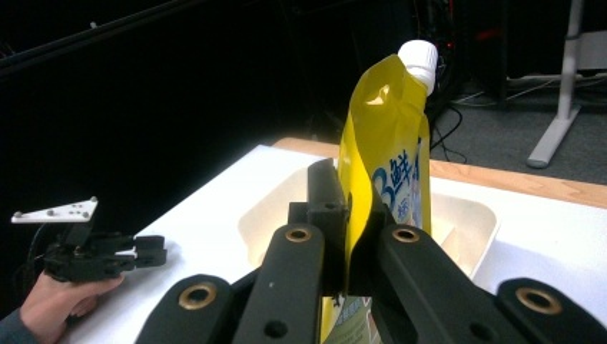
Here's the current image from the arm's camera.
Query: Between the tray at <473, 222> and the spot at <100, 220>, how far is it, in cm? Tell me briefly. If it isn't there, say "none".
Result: Close to 110.1 cm.
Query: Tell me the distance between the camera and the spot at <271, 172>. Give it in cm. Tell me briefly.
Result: Looks like 60.5 cm.
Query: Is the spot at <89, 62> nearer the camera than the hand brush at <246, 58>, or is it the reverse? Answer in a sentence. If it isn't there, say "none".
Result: none
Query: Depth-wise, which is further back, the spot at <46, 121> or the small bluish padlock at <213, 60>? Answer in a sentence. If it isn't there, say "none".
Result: none
